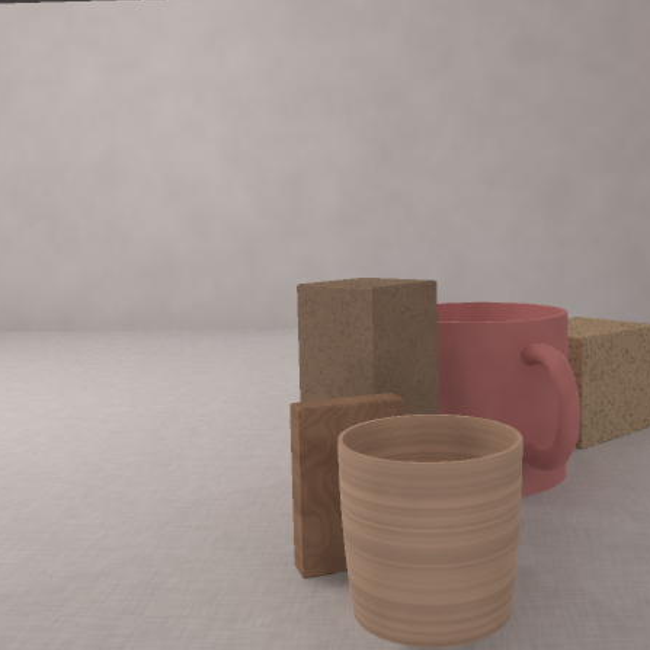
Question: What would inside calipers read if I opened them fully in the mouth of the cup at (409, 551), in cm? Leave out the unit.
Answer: 6

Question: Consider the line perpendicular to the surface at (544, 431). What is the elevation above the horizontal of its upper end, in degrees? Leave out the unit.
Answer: 0

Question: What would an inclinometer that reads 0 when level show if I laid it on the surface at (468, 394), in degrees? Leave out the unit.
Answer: 90

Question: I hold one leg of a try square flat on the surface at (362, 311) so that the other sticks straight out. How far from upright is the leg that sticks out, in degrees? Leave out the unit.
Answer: 90

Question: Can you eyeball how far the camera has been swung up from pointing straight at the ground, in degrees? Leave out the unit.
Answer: 83

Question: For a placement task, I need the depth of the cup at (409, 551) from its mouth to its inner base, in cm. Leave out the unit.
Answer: 6

